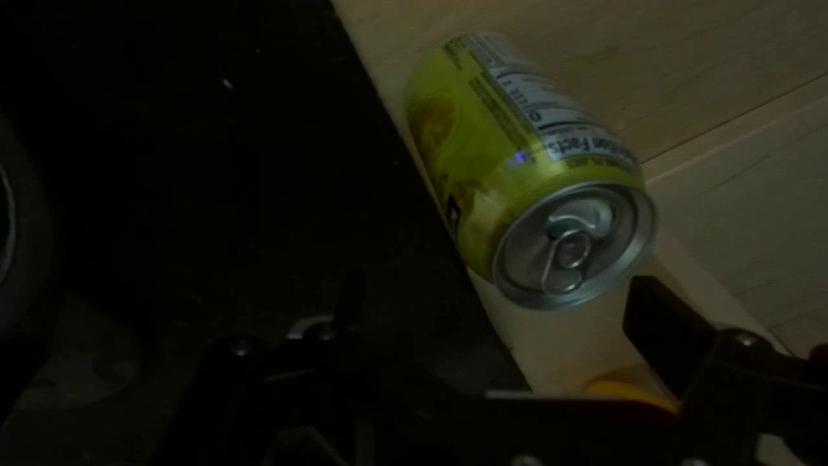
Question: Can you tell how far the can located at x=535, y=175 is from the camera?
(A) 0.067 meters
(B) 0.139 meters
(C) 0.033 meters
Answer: (B) 0.139 meters

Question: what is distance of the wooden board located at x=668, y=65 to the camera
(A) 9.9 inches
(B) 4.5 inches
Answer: (A) 9.9 inches

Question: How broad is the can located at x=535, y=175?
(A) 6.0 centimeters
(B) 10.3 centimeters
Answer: (A) 6.0 centimeters

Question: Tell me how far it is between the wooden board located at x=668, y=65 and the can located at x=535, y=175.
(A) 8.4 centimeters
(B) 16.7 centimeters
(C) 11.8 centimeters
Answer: (B) 16.7 centimeters

